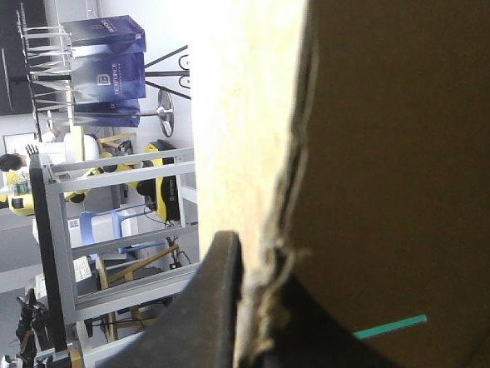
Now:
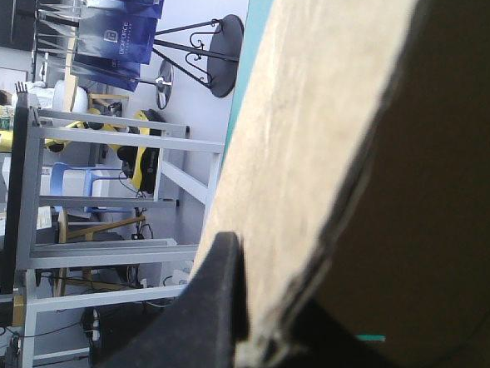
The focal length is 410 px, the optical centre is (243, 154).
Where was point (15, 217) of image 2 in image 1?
[53, 275]
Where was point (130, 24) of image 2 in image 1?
[118, 64]
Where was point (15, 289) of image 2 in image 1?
[69, 344]
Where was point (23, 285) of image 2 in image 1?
[76, 338]
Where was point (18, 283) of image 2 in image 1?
[71, 337]
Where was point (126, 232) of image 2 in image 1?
[163, 264]
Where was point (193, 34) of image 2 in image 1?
[181, 58]
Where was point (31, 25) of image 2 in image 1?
[26, 88]
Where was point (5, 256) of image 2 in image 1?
[52, 314]
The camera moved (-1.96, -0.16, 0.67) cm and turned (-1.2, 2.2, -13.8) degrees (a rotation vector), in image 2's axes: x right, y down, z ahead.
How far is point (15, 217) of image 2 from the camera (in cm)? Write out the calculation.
Match in image 1: (53, 275)
Lens distortion: small
Corrected for the turn = (53, 275) rotated by (1.2, -2.2, 13.8) degrees = (12, 217)
Shift in x = 12 - 15 = -3 px, too small to triangulate
Depth by eye: about 185.2 cm
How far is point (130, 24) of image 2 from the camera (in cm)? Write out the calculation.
Match in image 1: (118, 64)
Lens distortion: small
Corrected for the turn = (118, 64) rotated by (1.2, -2.2, 13.8) degrees = (127, 24)
Shift in x = 127 - 130 = -3 px, too small to triangulate
Depth by eye: about 255.3 cm
